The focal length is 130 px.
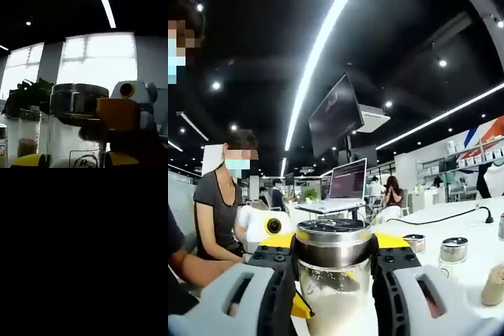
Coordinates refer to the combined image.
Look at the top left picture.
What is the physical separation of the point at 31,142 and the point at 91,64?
2516 mm

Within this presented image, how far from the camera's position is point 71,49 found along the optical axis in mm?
2969

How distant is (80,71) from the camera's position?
2.736 metres

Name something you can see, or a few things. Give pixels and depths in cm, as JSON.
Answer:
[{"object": "plant", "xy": [30, 94], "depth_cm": 94.3}, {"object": "seasoning bottle", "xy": [75, 165], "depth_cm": 8.0}, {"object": "steel lid", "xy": [75, 98], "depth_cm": 9.2}]

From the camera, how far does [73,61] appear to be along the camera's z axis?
2.861 metres

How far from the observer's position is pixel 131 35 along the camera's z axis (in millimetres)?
2528

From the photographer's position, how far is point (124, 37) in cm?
257.0

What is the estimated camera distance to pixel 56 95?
9.8cm

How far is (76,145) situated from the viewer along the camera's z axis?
84 millimetres

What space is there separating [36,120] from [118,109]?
0.230 metres

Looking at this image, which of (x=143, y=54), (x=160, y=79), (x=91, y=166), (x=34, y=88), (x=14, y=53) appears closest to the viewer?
(x=91, y=166)

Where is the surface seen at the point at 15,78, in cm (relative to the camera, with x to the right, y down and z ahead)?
(-207.2, -20.9, 345.6)

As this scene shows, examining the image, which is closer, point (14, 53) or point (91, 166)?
point (91, 166)

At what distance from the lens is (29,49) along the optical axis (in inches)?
139.33

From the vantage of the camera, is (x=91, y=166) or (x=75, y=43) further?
(x=75, y=43)

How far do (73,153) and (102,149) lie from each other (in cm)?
2.5

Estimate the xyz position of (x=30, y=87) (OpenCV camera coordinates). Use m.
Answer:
(-0.429, 0.022, 0.955)

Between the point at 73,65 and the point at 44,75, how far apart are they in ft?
2.524
